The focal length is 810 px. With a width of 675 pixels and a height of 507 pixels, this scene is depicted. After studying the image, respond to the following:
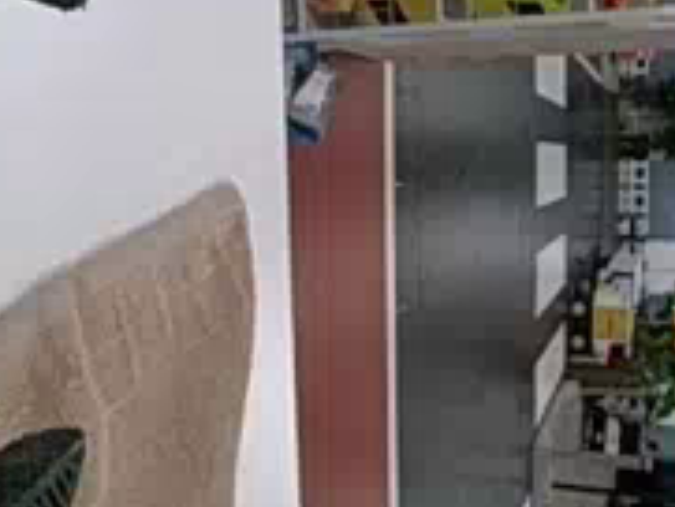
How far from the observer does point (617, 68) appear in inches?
414.58

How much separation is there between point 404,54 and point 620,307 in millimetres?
6650

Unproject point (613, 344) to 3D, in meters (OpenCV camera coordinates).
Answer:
(3.055, 1.009, 8.728)

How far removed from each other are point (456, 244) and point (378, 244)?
1269mm

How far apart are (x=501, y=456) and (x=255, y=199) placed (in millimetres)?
5243

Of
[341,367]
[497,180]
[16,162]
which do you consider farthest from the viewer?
[497,180]

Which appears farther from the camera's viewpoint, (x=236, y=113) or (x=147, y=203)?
(x=236, y=113)

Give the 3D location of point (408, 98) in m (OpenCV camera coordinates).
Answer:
(0.311, -0.668, 3.447)

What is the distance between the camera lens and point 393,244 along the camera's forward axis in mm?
3259

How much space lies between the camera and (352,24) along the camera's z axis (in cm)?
176.1

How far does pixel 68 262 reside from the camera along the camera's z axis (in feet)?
1.20

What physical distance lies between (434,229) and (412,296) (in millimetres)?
463

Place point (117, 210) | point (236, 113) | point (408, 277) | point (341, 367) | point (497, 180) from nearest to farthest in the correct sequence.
point (117, 210), point (236, 113), point (341, 367), point (408, 277), point (497, 180)

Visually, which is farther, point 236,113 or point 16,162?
point 236,113

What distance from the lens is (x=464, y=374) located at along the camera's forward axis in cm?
443.7

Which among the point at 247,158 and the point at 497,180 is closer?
the point at 247,158

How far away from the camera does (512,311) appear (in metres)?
5.73

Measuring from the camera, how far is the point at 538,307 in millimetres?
6804

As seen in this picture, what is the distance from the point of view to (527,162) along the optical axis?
6.29 meters

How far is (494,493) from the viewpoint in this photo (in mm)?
5276

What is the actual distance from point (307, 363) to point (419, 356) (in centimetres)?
125.4

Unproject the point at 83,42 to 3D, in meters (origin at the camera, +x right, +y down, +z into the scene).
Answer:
(-0.112, -0.095, 0.368)

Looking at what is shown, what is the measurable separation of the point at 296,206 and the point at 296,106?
1.200ft
